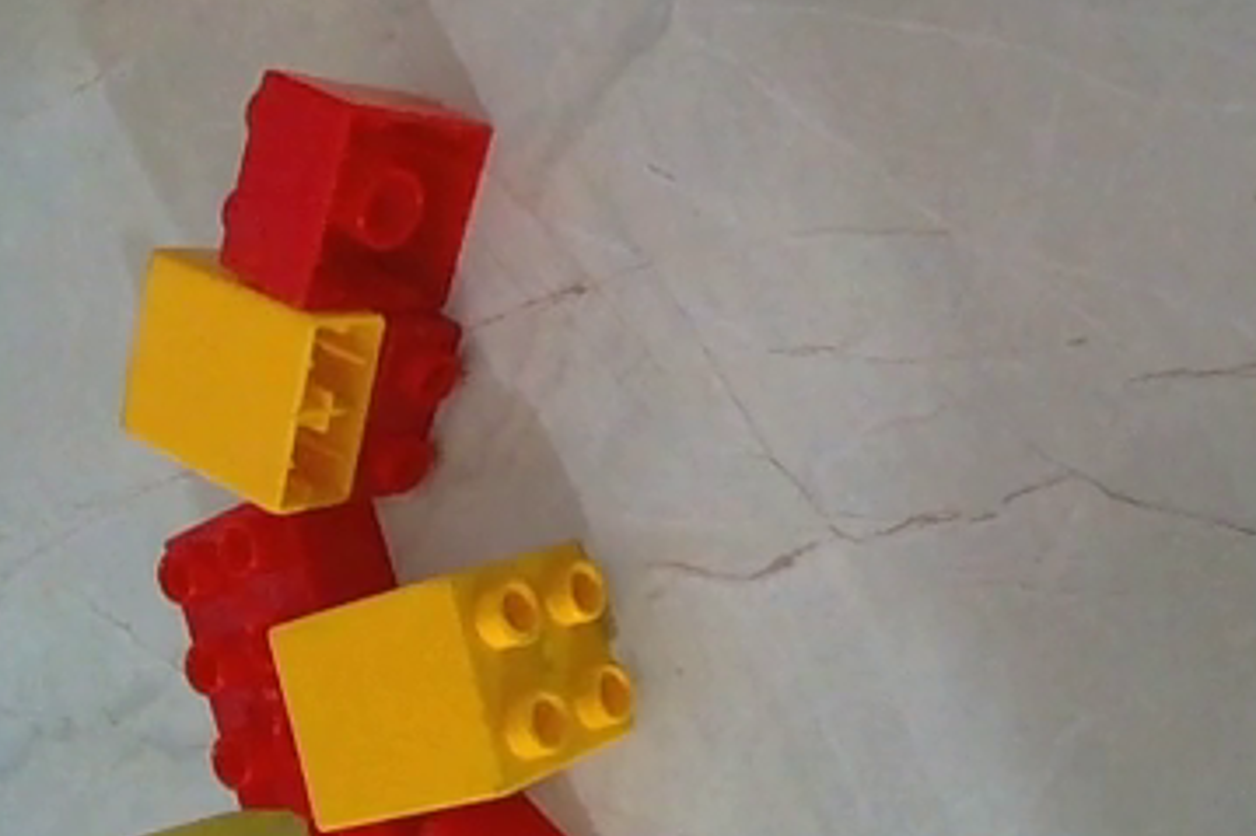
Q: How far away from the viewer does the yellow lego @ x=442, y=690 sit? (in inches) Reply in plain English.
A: The yellow lego @ x=442, y=690 appears at a camera distance of 7.6 inches.
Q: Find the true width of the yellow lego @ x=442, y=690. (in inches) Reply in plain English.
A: The true width of the yellow lego @ x=442, y=690 is 1.2 inches.
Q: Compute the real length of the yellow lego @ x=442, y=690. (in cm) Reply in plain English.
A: Tip to tip, the yellow lego @ x=442, y=690 measures about 4.8 centimetres.
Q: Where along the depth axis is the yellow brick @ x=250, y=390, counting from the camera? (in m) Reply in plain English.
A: The estimated depth of the yellow brick @ x=250, y=390 from the camera is 0.208 metres.
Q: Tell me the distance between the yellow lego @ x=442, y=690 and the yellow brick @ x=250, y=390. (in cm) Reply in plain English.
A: The 3D distance between the yellow lego @ x=442, y=690 and the yellow brick @ x=250, y=390 comes to 5.6 centimetres.
